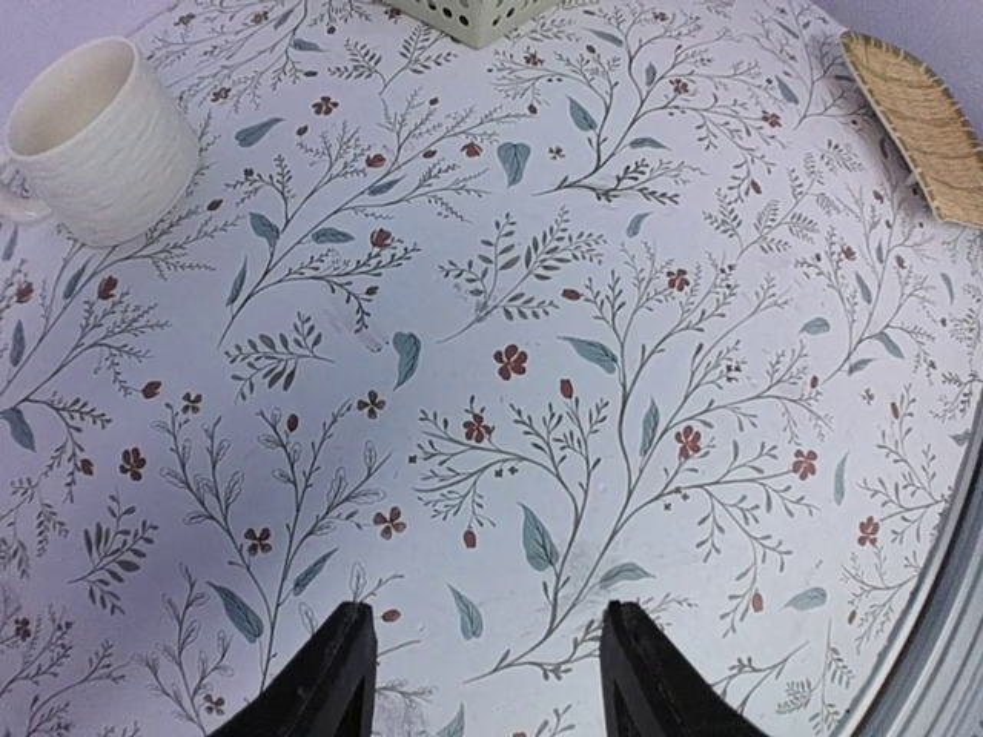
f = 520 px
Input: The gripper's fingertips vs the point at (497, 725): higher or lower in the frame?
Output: higher
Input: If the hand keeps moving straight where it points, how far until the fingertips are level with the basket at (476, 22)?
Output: 29.4 cm
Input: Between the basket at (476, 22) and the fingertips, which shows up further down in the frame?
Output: the fingertips
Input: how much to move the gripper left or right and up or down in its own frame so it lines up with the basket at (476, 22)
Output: 0.8 cm left and 16.0 cm up
